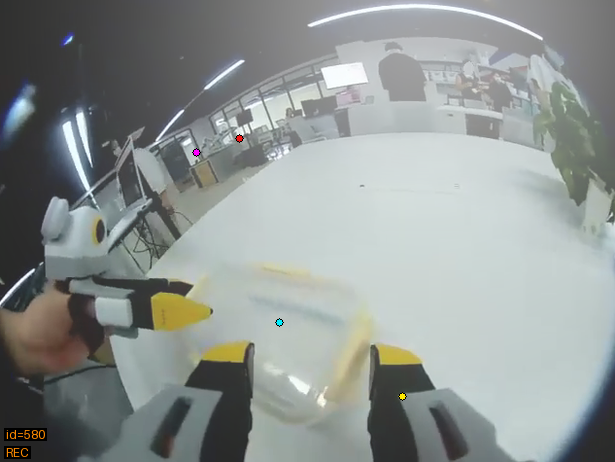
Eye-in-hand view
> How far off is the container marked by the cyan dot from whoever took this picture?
0.22m.
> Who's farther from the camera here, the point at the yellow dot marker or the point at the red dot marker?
The point at the red dot marker.
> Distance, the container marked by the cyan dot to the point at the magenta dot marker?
6.41m.
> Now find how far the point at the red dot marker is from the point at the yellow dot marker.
5.69m.
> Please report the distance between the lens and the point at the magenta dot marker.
5.14m.
